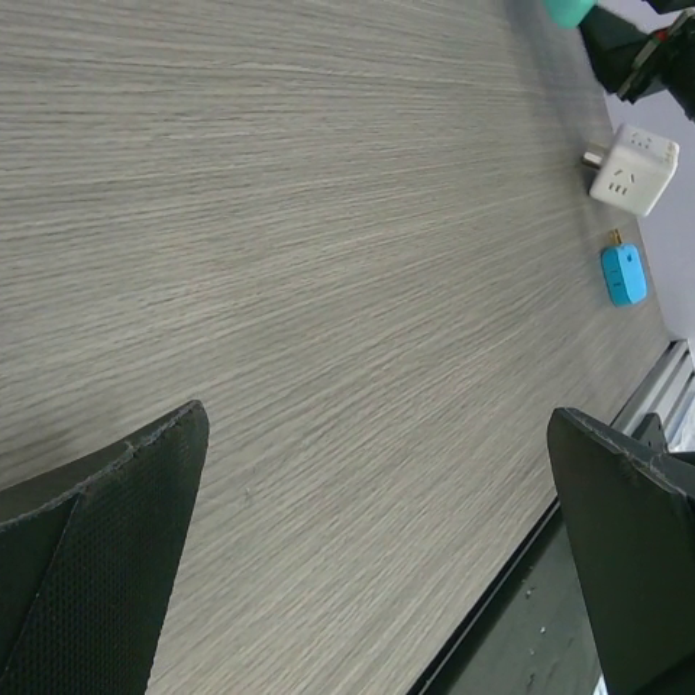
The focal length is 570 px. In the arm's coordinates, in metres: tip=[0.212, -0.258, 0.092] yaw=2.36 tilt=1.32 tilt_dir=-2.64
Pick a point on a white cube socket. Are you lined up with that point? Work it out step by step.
White cube socket: pixel (637, 165)
Going straight down, the gripper lands at: (216, 451)
Error right in the image: about 0.346 m
Error up in the image: about 0.279 m
Image right, in the arm's axes = (cos(yaw), sin(yaw)) = (cos(2.36), sin(2.36)) = (-0.710, 0.704)
Image up, in the arm's axes = (-sin(yaw), cos(yaw)) = (-0.704, -0.710)
Move = error right * image right + error up * image up = 0.346 * (-0.710, 0.704) + 0.279 * (-0.704, -0.710) = (-0.442, 0.045) m
Goal = tip + move = (0.212, -0.258) + (-0.442, 0.045) = (-0.230, -0.213) m
Length of the move = sqrt((-0.442)^2 + 0.045^2) = 0.444 m
Lined up (within 0.02 m)? 0.444 >= 0.02, so no
